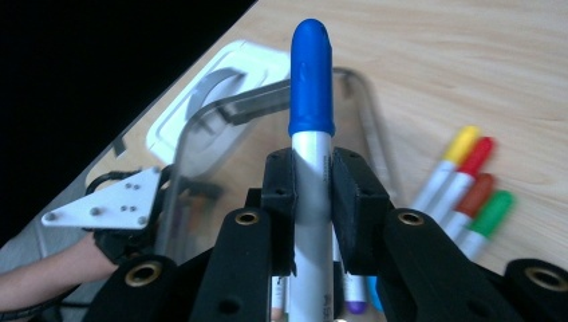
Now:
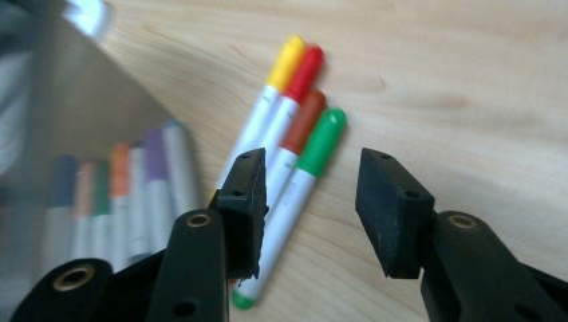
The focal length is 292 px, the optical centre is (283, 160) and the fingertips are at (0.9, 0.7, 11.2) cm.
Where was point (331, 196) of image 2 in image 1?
[494, 257]
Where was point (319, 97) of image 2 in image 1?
[490, 178]
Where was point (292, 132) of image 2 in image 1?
[467, 199]
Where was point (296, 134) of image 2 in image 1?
[471, 202]
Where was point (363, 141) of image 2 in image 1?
[526, 222]
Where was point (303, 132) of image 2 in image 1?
[476, 202]
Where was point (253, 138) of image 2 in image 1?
[429, 199]
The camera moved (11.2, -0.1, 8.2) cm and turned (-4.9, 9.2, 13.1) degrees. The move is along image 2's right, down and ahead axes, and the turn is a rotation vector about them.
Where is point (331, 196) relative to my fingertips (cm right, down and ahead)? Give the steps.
Same point in image 1: (494, 257)
Lens distortion: small
Without the rotation = (494, 257) rotated by (4.9, -9.2, -13.1) degrees = (439, 183)
Disparity in x = 439 − 331 = 108 px
Pixels from centre = 439 − 283 = 156 px
Depth = (focal length × move right − pixels from centre × move ahead) ÷ disparity = (292 × 11.2 − 156 × 8.2) ÷ 108 = (3270.4 − 1279.2) ÷ 108 = 1991.2 ÷ 108 = 18.4 cm
Right of the camera = (x − centre x) × depth ÷ focal length = (331 − 283) × 18.4 ÷ 292 = 3.0 cm
Down from the camera = (y − centre y) × depth ÷ focal length = (196 − 160) × 18.4 ÷ 292 = 2.3 cm
Offset = (right, down, depth) − fingertips = (3.0, 2.3, 18.4) − (0.9, 0.7, 11.2) = (2.1, 1.6, 7.2) cm
Would closing now pinch that exact spot? no
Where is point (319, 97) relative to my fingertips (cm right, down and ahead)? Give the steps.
Same point in image 1: (490, 178)
Lens distortion: small
Without the rotation = (490, 178) rotated by (4.9, -9.2, -13.1) degrees = (423, 114)
Disparity in x = 423 − 319 = 104 px
Pixels from centre = 423 − 283 = 140 px
Depth = (focal length × move right − pixels from centre × move ahead) ÷ disparity = (292 × 11.2 − 140 × 8.2) ÷ 104 = (3270.4 − 1148) ÷ 104 = 2122.4 ÷ 104 = 20.4 cm
Right of the camera = (x − centre x) × depth ÷ focal length = (319 − 283) × 20.4 ÷ 292 = 2.5 cm
Down from the camera = (y − centre y) × depth ÷ focal length = (97 − 160) × 20.4 ÷ 292 = -4.4 cm
Offset = (right, down, depth) − fingertips = (2.5, -4.4, 20.4) − (0.9, 0.7, 11.2) = (1.6, -5.1, 9.2) cm
Would closing now pinch that exact spot? no
